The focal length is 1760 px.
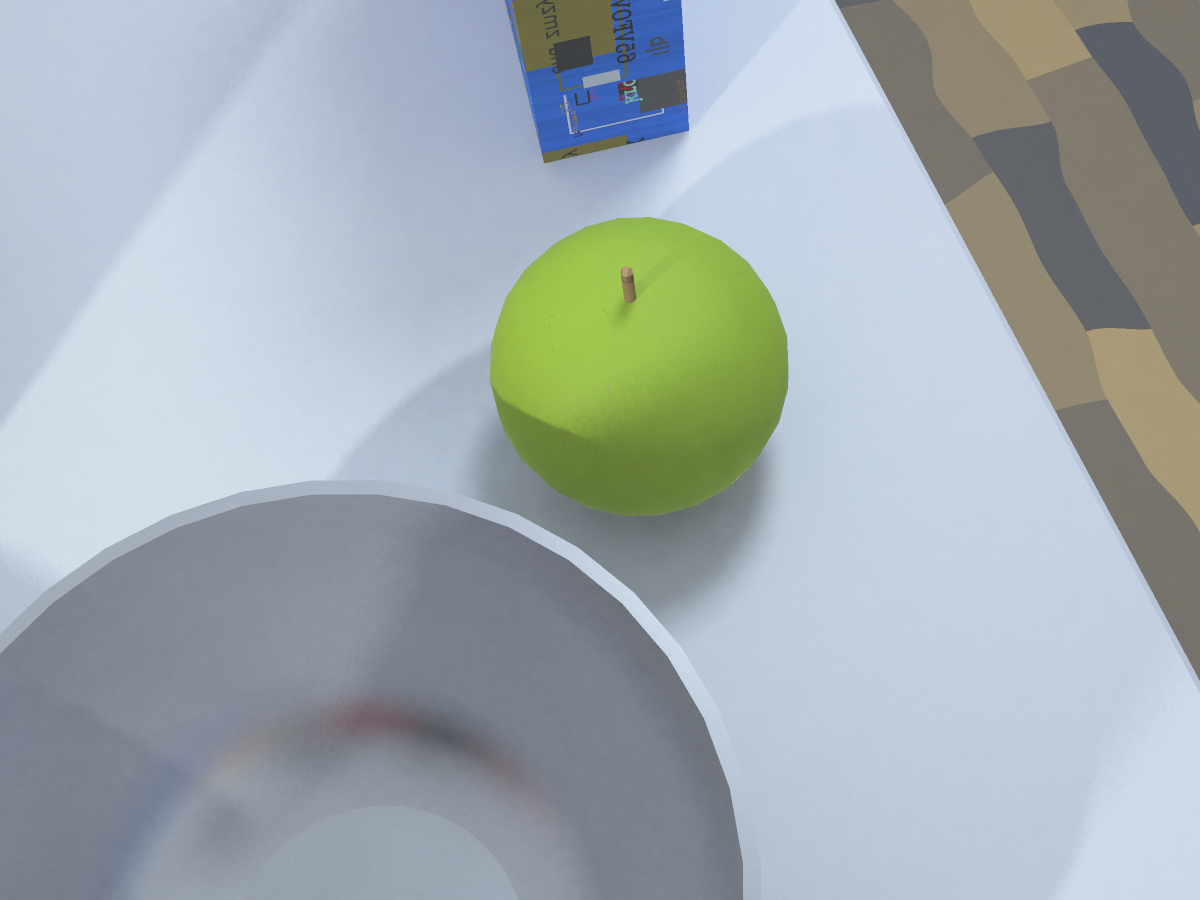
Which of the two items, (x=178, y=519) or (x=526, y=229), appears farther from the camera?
(x=526, y=229)

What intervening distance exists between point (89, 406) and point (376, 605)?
10.9 cm

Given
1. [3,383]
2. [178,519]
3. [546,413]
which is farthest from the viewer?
[3,383]

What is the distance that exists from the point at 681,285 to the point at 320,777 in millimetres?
129

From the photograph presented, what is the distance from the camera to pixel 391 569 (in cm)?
35.6

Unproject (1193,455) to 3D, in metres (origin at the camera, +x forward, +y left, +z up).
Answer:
(1.155, -0.389, -0.004)

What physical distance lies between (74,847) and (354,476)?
106 mm

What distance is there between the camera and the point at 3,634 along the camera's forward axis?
1.080 ft

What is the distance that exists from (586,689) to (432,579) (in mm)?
38

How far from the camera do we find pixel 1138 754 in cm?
37.0

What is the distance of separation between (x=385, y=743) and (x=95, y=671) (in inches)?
2.49

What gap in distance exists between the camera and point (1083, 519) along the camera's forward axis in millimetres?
393

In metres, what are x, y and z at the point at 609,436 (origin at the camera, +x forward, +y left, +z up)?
(0.357, -0.002, 0.003)

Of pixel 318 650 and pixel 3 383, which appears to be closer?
pixel 318 650

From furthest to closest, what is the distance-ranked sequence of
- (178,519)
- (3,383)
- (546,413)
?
1. (3,383)
2. (546,413)
3. (178,519)

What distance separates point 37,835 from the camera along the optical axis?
34.8 cm

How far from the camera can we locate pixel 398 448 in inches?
16.32

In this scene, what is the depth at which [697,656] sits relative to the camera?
387mm

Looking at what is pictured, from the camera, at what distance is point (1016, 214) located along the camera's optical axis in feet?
4.081

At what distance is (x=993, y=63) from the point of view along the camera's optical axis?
1.301 metres

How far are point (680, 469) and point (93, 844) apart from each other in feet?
0.464

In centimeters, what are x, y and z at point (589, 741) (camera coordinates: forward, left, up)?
(35.6, 0.2, -5.9)
